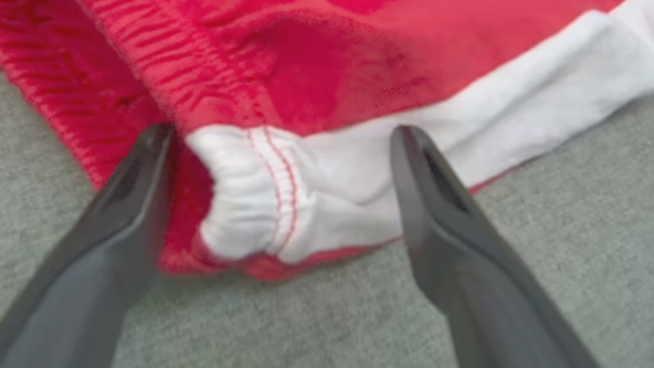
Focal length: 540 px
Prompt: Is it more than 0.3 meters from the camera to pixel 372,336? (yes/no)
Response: no

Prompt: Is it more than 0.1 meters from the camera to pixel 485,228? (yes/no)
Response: no

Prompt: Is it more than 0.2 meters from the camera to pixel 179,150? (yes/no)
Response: no

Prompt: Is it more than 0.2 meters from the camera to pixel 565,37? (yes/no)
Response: no

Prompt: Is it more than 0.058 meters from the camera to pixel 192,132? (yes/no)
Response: yes

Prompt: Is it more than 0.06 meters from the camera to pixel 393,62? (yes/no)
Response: yes

